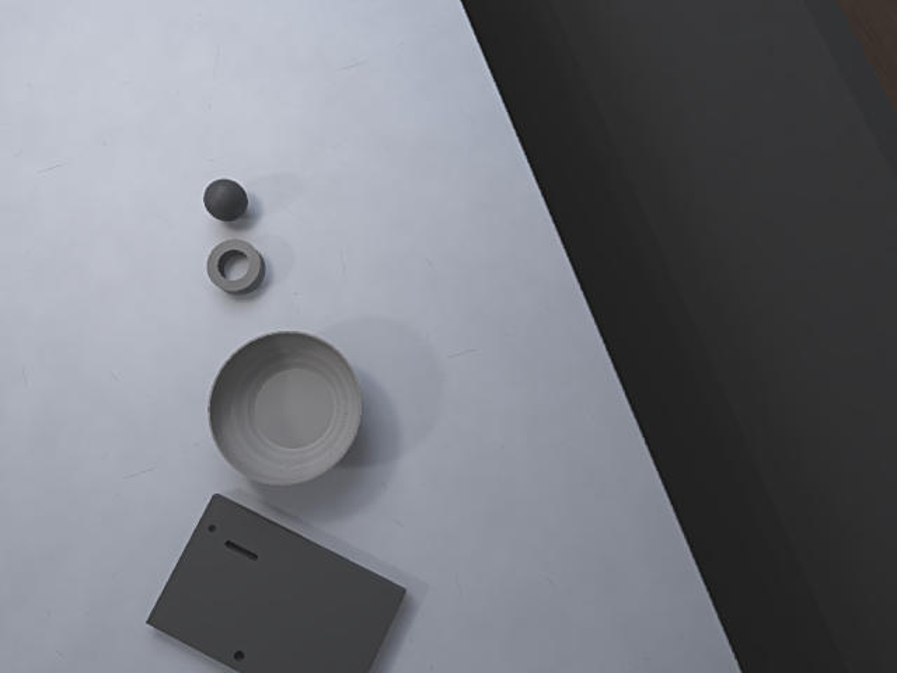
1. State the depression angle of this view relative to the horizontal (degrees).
81 deg
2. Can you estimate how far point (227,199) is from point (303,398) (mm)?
211 mm
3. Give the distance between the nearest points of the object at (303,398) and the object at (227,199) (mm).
132 mm
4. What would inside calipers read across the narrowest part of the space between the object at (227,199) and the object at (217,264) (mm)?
20 mm
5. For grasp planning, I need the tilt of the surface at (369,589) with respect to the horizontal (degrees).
0 deg
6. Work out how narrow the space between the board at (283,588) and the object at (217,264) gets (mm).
199 mm
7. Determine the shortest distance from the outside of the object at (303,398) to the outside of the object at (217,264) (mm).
62 mm
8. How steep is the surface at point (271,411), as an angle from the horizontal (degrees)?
0 deg
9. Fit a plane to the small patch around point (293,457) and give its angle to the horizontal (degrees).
32 deg
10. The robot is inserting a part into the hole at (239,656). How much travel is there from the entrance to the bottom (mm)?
8 mm
